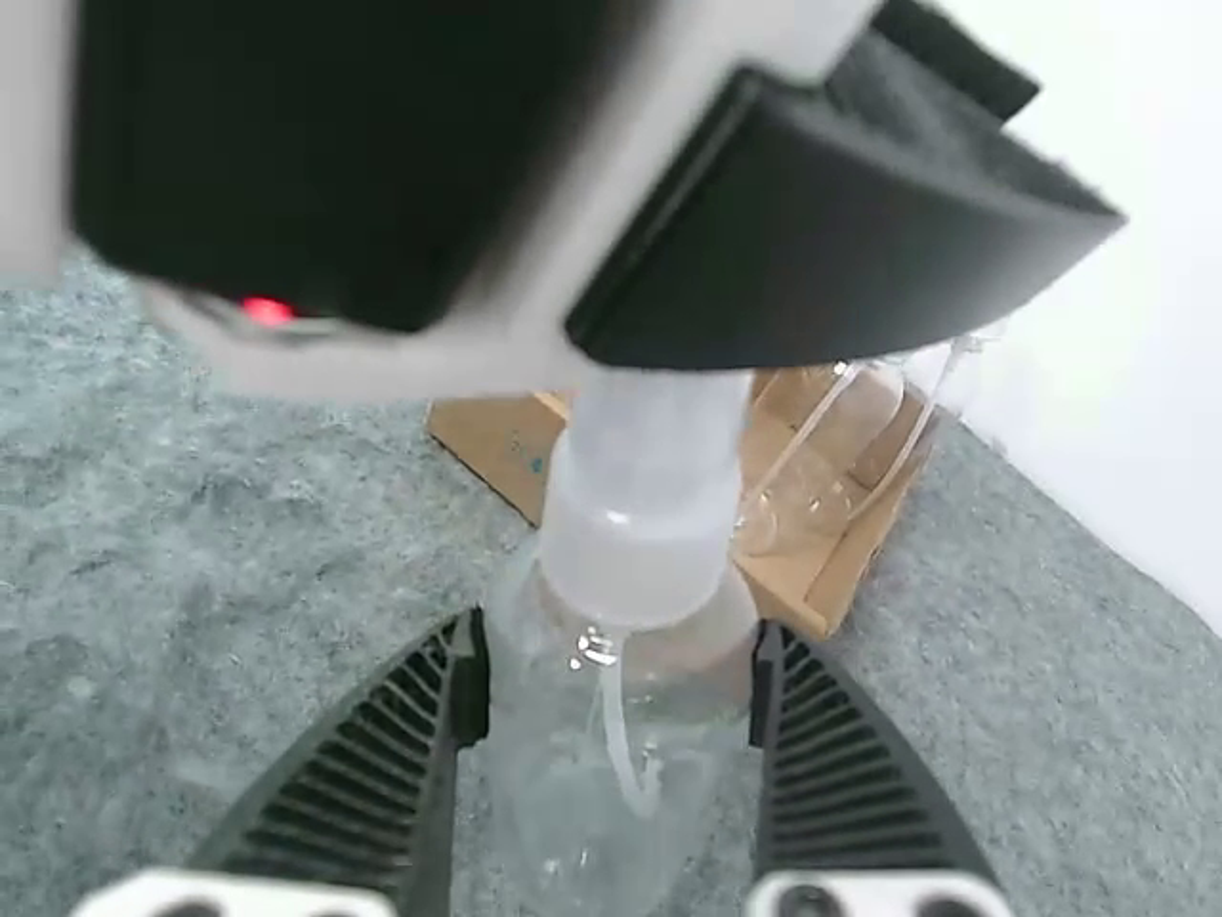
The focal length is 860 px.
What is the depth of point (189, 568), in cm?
25.6
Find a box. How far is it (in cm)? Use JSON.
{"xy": [503, 438], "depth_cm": 29.5}
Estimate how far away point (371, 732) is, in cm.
9.8
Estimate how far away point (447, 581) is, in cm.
28.9
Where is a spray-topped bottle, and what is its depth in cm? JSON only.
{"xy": [621, 616], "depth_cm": 11.2}
